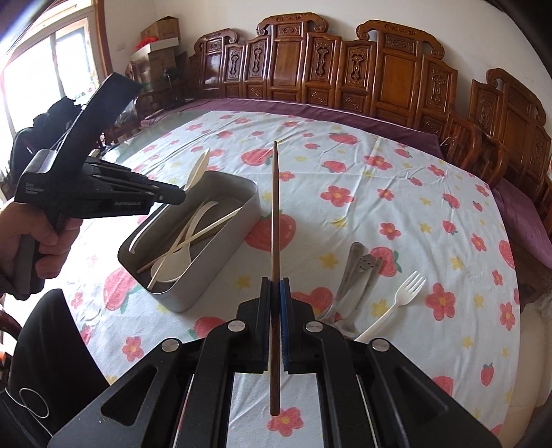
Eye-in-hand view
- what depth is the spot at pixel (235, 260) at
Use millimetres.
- Close to 279 mm.
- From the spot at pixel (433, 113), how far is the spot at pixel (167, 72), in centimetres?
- About 194.6 cm apart.
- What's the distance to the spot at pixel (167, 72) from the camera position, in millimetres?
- It's 1227 mm away.
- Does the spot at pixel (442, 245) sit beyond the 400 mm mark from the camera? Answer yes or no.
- No.
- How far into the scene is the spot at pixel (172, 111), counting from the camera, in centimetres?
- The camera is 129.9 cm from the spot at pixel (172, 111).
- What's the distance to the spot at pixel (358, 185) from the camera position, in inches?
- Maybe 14.6 in.
